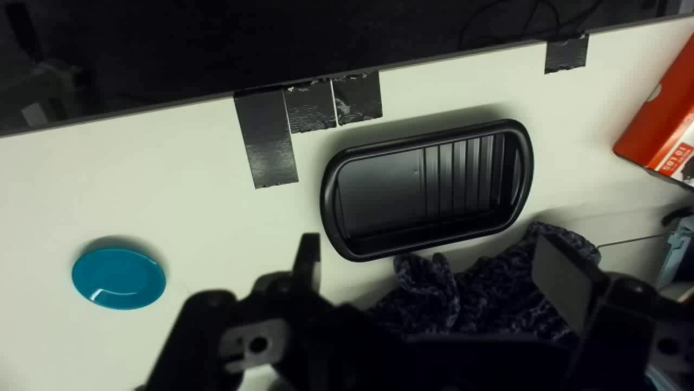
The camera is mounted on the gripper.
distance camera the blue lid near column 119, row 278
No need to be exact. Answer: About 47 centimeters
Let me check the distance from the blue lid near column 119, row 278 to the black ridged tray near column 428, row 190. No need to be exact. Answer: About 39 centimeters
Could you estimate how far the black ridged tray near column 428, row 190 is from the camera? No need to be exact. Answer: About 49 centimeters
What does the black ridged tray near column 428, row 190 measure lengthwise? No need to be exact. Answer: About 26 centimeters
